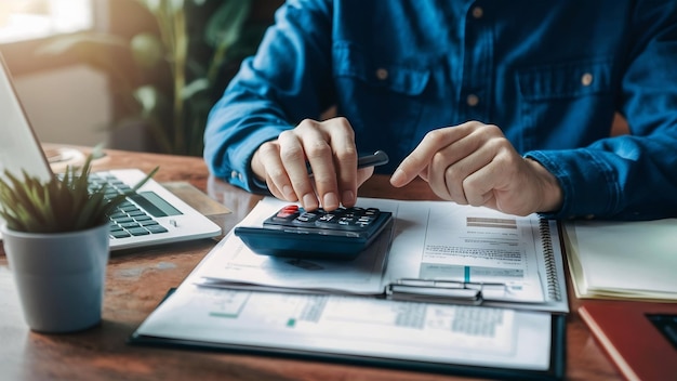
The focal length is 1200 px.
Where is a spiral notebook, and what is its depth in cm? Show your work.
Pixel: (415, 259)
Opposite edges: (201, 272), (561, 259)
Span in pixels = √((561 - 201)² + (272 - 259)²) = 360 px
Physical span ≈ 28.8 cm
Distance from the camera = focal length · physical span / span in pixels = 1200 · 28.8 / 360 = 96.0 cm
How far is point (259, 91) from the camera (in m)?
1.386
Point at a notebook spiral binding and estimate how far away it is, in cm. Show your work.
Pixel: (549, 261)
Opposite edges: (543, 219), (556, 300)
Span in pixels = √((556 - 543)² + (300 - 219)²) = 82 px
Physical span ≈ 6.6 cm
Distance from the camera = focal length · physical span / span in pixels = 1200 · 6.6 / 82 = 96.6 cm
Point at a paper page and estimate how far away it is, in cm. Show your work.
Pixel: (357, 326)
Opposite edges: (153, 313), (548, 342)
Span in pixels = √((548 - 153)² + (342 - 313)²) = 396 px
Physical span ≈ 28.3 cm
Distance from the camera = focal length · physical span / span in pixels = 1200 · 28.3 / 396 = 85.8 cm
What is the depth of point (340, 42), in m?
1.450
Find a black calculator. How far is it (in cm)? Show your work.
Pixel: (316, 232)
Opposite edges: (235, 234), (390, 224)
Span in pixels = √((390 - 235)² + (234 - 224)²) = 155 px
Physical span ≈ 12.4 cm
Distance from the camera = focal length · physical span / span in pixels = 1200 · 12.4 / 155 = 96.0 cm
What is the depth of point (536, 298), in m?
0.899
